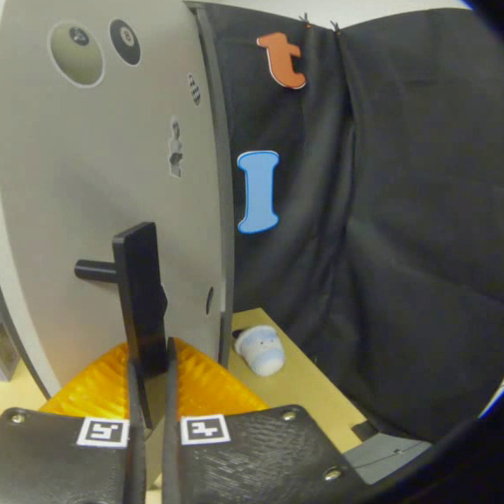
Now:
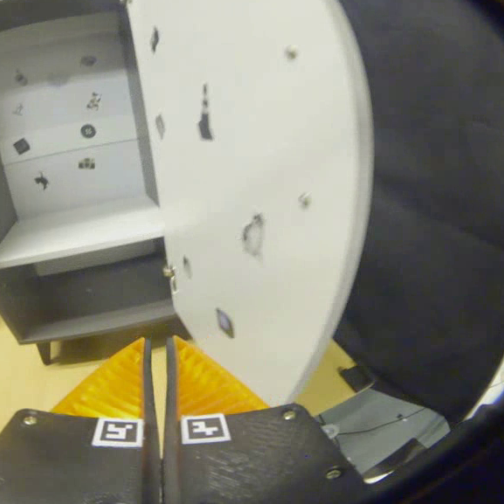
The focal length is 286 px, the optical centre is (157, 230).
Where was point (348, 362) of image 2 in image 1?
[359, 418]
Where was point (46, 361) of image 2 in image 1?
hidden
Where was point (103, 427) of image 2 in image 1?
on the gripper
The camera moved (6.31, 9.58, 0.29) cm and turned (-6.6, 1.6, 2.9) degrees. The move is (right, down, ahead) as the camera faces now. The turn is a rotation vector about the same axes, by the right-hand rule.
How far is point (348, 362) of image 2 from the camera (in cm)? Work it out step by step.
In image 1: (359, 418)
Lens distortion: too large to triangulate
Depth by eye ≈ 45.8 cm
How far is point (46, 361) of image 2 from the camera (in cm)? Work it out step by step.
In image 1: hidden, so can't triangulate
Depth by eye ≈ 56.5 cm
